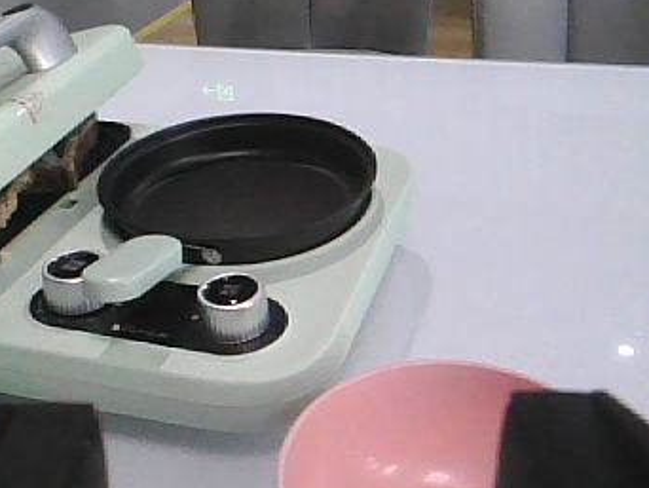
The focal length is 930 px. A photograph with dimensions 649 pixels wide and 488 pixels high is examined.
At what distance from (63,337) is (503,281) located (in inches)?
10.65

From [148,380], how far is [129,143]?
252mm

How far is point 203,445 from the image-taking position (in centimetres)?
45.8

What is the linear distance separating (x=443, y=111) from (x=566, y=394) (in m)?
0.720

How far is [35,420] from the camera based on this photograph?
0.099 meters

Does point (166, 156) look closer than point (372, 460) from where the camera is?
No

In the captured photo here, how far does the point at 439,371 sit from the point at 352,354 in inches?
4.52

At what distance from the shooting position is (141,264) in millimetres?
421

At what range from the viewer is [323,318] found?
445mm

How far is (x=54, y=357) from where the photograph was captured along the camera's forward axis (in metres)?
0.432

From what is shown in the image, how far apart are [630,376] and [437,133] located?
1.057 ft

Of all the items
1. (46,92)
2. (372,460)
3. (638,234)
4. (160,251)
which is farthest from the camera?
(638,234)

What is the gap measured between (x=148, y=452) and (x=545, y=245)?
0.963 feet

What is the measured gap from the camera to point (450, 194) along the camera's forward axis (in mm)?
677

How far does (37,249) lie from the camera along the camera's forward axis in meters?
0.509

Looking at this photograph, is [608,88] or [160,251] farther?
[608,88]

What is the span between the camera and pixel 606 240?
24.25 inches

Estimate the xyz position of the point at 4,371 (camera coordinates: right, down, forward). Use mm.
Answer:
(-154, 61, 448)

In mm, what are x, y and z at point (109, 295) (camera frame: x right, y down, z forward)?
(-94, 22, 404)

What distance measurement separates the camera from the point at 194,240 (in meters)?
0.481

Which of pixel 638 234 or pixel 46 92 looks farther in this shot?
pixel 638 234

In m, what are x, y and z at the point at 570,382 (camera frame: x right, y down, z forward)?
(0.127, 0.071, 0.495)

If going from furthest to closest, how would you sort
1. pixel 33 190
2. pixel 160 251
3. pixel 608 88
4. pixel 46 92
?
pixel 608 88 → pixel 33 190 → pixel 46 92 → pixel 160 251
